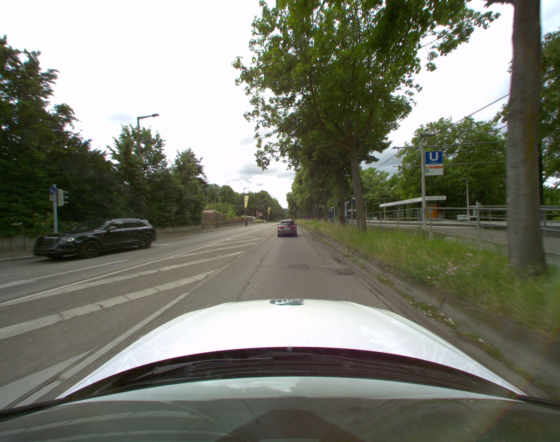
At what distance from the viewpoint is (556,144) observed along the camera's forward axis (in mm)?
13893

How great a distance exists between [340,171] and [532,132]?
1260 centimetres

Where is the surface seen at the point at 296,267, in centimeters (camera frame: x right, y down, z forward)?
(40, 152, 670)

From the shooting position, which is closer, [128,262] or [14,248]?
[128,262]

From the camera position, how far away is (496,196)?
29.3m

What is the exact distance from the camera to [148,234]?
1211cm

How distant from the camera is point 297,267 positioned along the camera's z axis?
21.5ft

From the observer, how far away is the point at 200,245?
1257 centimetres

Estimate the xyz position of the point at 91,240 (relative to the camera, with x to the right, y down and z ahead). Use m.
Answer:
(-8.35, 0.91, 9.09)

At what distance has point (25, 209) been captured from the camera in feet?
35.6

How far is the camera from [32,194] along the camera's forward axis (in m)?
11.0

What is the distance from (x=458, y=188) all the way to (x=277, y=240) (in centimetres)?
2297

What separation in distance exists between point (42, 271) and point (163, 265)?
3.36 metres

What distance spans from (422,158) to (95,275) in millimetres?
12184

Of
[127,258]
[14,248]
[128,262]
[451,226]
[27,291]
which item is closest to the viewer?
[27,291]

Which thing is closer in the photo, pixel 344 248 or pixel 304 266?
pixel 304 266

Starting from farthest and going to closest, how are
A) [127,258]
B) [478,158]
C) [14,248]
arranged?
[478,158] → [14,248] → [127,258]

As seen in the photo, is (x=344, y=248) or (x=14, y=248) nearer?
(x=344, y=248)

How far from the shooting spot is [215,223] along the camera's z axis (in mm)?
39584

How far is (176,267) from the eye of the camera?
6.61 meters

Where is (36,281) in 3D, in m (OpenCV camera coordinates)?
(-6.30, 1.55, 5.33)

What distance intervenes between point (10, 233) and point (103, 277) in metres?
10.1

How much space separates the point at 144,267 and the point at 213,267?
7.24 feet
